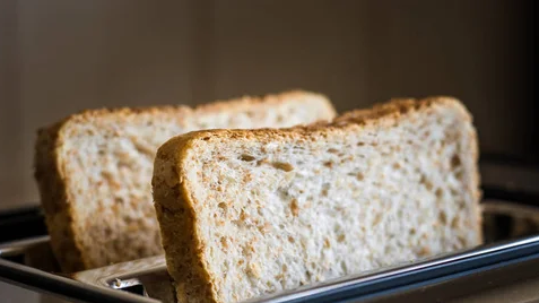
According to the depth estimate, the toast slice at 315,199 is 19.1 inches from the camera.
